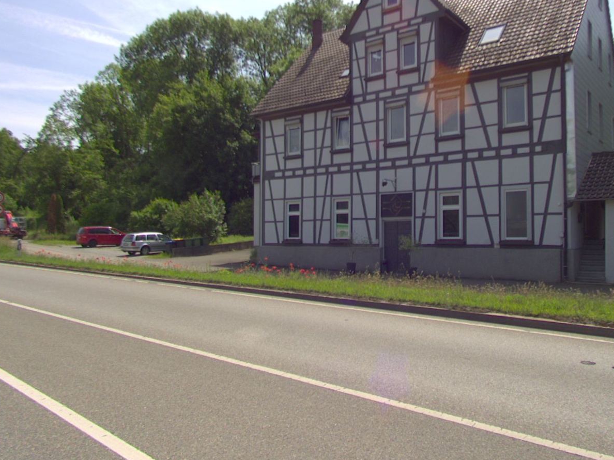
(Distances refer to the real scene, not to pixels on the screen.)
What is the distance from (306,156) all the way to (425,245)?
816cm

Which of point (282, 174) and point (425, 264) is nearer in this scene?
point (425, 264)

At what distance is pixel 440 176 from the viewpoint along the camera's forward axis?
21.4 meters

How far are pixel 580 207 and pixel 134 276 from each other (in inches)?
639

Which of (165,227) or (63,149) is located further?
(63,149)

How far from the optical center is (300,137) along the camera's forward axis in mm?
26797

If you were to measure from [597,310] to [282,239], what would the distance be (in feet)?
68.5

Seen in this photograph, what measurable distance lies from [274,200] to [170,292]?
15.7 metres

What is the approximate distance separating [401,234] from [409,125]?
15.5 feet

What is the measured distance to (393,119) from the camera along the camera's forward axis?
81.2ft

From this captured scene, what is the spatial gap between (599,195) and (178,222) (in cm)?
2745

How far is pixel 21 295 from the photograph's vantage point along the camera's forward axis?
13.0 metres

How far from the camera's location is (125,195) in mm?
76262

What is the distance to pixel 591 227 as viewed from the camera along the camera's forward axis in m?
20.6

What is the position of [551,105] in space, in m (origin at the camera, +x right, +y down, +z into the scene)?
(9.16, -4.53, 18.44)

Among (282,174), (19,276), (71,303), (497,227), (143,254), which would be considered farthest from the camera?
(143,254)

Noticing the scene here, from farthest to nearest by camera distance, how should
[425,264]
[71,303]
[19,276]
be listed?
1. [425,264]
2. [19,276]
3. [71,303]

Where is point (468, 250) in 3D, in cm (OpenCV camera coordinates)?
(660, 81, 2054)

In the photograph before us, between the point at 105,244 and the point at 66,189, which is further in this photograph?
the point at 66,189

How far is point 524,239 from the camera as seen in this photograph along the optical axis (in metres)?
19.1

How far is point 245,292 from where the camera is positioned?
12011 millimetres

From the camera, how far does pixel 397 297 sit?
9429 millimetres

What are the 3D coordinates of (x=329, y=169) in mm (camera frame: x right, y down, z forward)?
(1141, -2888, 25372)
